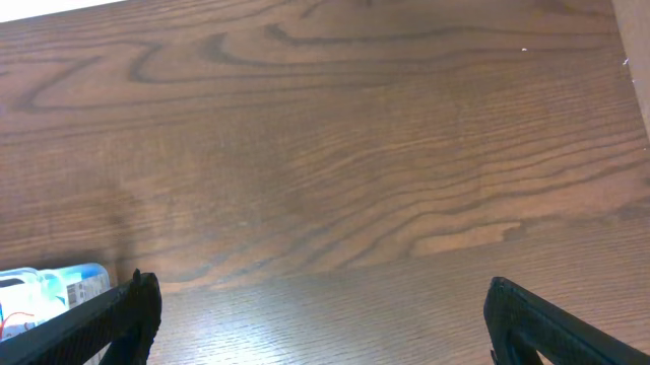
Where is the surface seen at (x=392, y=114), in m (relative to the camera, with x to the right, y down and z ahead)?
(0.078, -0.074, 0.365)

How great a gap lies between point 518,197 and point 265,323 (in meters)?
0.30

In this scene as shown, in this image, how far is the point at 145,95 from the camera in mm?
380

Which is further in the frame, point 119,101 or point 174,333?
point 119,101

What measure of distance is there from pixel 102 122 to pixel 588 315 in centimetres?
57.3

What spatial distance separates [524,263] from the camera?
0.34 meters

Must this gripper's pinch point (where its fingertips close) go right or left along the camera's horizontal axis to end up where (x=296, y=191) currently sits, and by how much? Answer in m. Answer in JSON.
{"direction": "left", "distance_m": 0.028}

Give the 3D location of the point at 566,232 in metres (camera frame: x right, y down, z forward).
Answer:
(0.259, 0.055, 0.346)

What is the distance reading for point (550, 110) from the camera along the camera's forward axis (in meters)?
0.36

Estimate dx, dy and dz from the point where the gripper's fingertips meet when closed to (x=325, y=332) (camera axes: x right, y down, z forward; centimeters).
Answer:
(0.4, 12.6, 25.4)

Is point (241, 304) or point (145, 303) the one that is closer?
point (145, 303)

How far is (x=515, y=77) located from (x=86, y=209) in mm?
504

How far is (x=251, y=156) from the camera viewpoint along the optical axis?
0.37m

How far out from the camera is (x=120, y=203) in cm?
37.1

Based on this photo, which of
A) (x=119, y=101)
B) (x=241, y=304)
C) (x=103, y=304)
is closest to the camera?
(x=103, y=304)

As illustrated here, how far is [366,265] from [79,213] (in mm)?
328

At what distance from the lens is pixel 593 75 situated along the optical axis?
35.8cm

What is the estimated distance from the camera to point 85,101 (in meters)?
0.38

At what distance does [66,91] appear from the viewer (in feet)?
1.26

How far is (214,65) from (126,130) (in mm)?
127

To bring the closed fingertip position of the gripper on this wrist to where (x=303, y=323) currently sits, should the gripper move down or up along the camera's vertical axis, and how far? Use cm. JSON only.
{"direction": "down", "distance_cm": 11.8}

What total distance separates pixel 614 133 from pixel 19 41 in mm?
690

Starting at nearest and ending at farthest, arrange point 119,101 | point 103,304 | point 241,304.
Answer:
point 103,304 → point 241,304 → point 119,101

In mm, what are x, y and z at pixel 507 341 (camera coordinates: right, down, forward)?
(47, 40, 82)

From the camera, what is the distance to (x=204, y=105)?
376 mm

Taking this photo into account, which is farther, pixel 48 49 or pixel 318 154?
pixel 48 49

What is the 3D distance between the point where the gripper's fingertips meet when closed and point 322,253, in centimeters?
26.4
